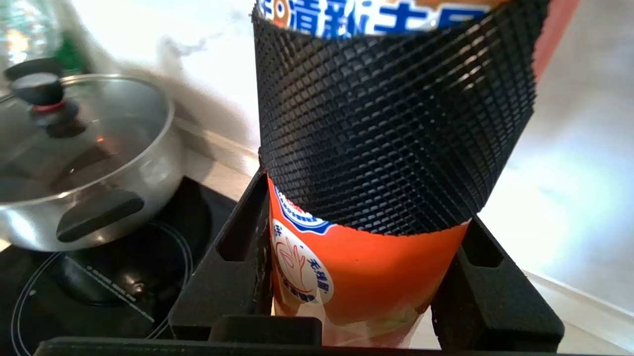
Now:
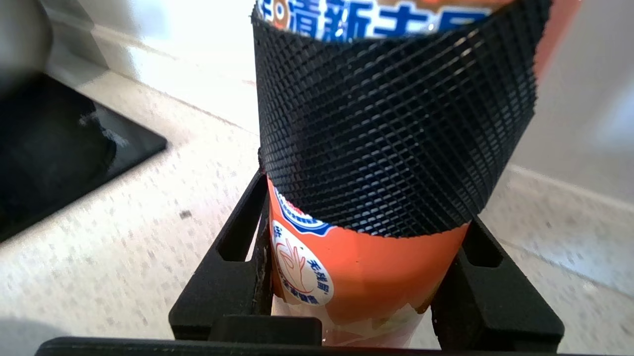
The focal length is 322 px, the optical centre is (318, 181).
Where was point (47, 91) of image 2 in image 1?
[195, 192]
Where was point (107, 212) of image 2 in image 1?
hidden
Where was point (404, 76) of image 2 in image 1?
on the gripper
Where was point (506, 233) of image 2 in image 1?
hidden
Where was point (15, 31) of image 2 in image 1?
[181, 160]
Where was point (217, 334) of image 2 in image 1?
on the gripper
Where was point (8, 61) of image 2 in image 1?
[178, 180]
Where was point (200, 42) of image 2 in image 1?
hidden
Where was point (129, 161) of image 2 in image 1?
hidden
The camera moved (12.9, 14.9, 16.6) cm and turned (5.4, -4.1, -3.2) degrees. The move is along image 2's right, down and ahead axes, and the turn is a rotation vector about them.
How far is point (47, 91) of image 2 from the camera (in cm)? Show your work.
In image 1: (195, 192)
Lens distortion: small
Corrected for the turn = (195, 192) rotated by (-5.4, 4.1, 3.2) degrees = (219, 216)
Disparity in x = 219 - 47 = 172 px
Pixels from centre = 219 - 318 = -99 px
Depth = (focal length * move right - pixels from centre * move ahead) / disparity = (322 * 12.9 - (-99) * 16.6) / 172 = (4153.8 - (-1643.4)) / 172 = 5797.2 / 172 = 33.7 cm
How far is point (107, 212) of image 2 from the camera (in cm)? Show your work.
In image 1: hidden, so can't triangulate
Depth by eye ~ 21.8 cm
